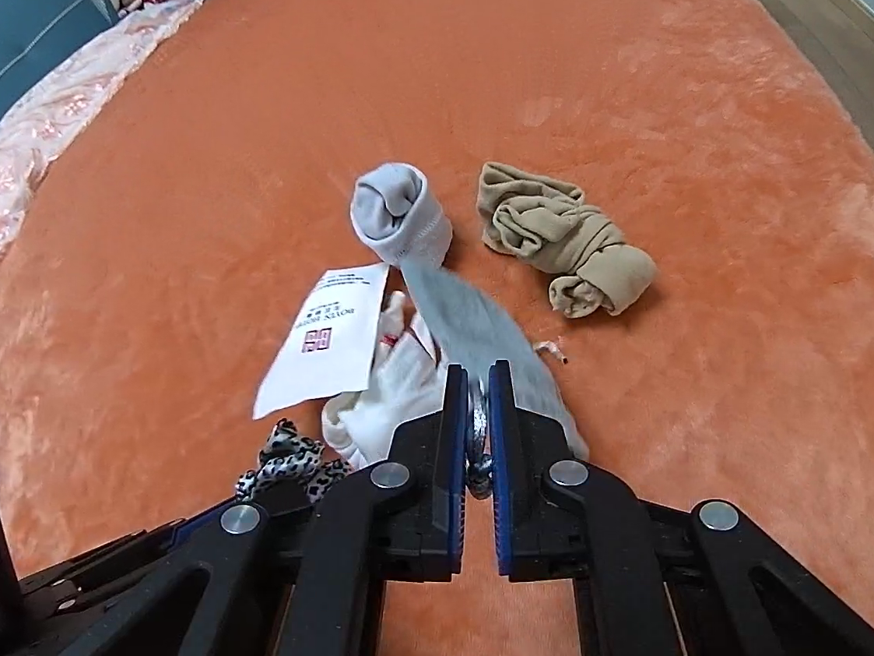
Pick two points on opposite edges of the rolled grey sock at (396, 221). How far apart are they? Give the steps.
True size ≈ 4.9 cm
Edge pixels: (361, 241), (438, 200)
Size in the image = √((438 − 361)² + (241 − 200)²) = 87 px
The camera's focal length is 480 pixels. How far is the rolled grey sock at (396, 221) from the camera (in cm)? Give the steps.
Distance = focal length × true size / size in the image = 480 × 4.9 / 87 = 27.0 cm
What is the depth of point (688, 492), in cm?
17.4
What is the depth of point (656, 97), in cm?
32.6
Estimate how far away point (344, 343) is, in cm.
22.9
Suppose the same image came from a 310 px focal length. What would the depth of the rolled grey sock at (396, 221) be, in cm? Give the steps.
Distance = focal length × true size / size in the image = 310 × 4.9 / 87 = 17.5 cm
